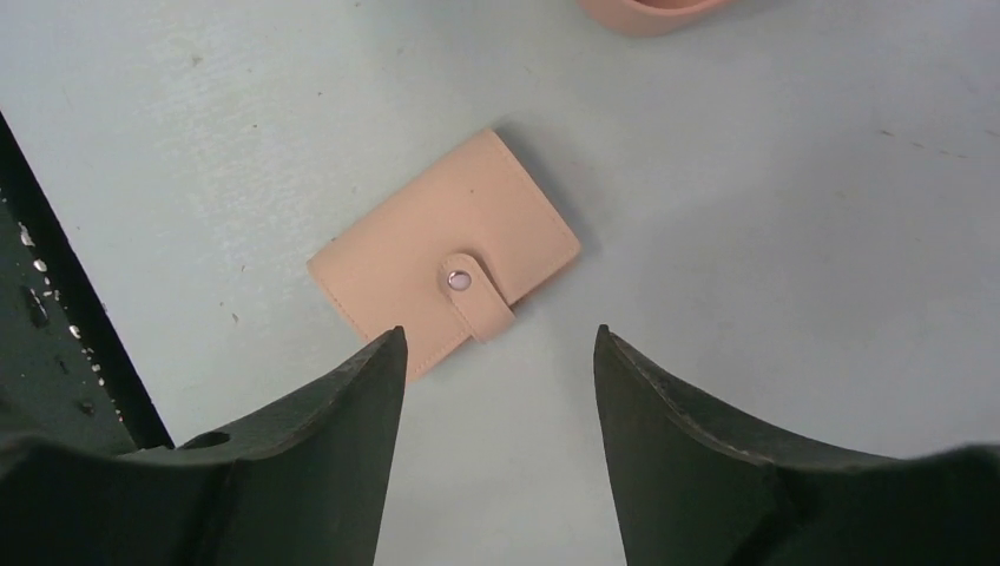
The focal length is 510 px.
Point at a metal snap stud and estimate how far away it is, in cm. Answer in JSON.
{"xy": [460, 280], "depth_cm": 22.6}
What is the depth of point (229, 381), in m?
0.252
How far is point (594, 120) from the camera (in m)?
0.245
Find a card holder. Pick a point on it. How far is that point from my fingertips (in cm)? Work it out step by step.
Where the fingertips would meet: at (498, 341), depth ≈ 14.9 cm
Card holder: at (428, 270), depth ≈ 22.7 cm
Forward = object depth - fingertip depth = 22.7 - 14.9 = 7.8 cm
Right of the fingertips ≈ -3.2 cm
Down from the fingertips ≈ -2.2 cm
Straight-line distance = √(forward² + right² + down²) = √(7.8² + (-3.2)² + (-2.2)²) = 8.7 cm
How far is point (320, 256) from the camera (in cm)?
22.9
